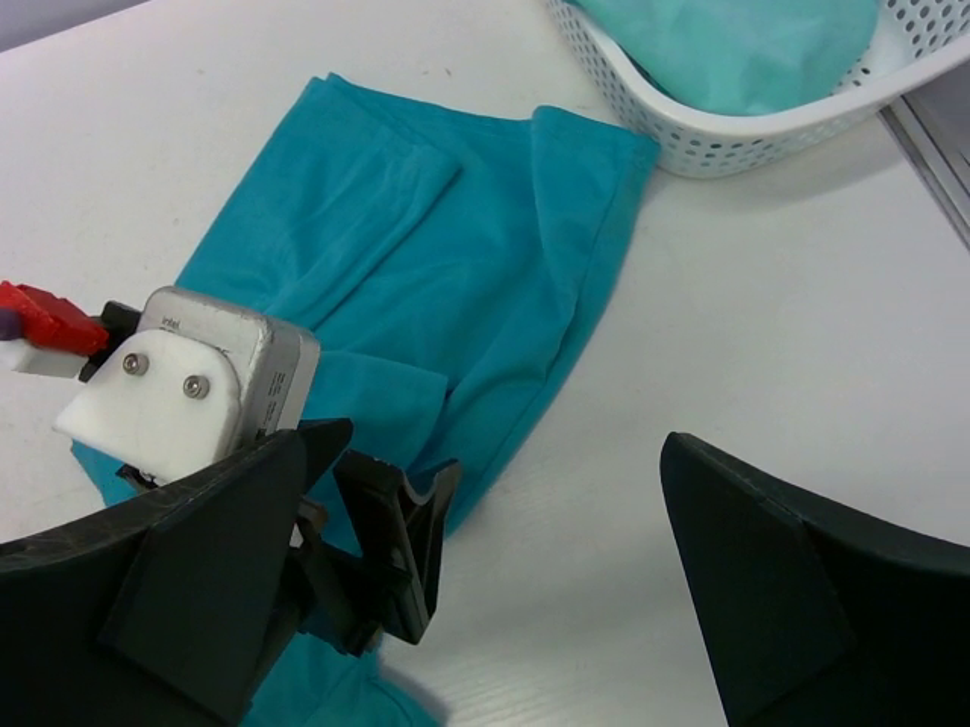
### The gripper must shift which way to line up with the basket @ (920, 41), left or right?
right

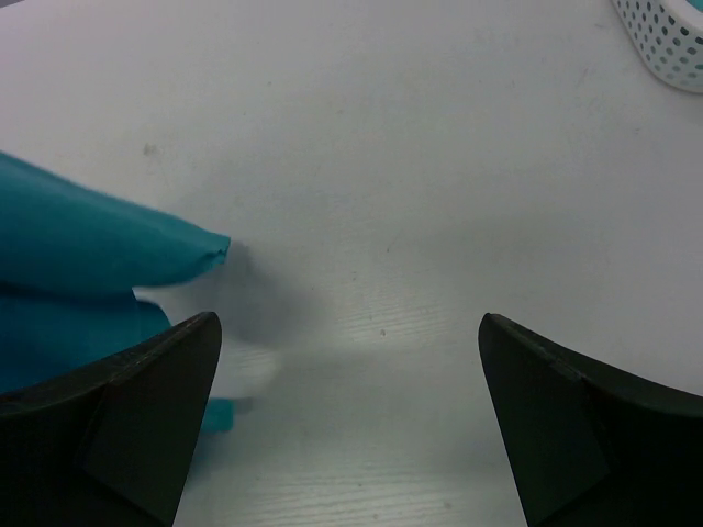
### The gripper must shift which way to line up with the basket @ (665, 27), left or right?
right

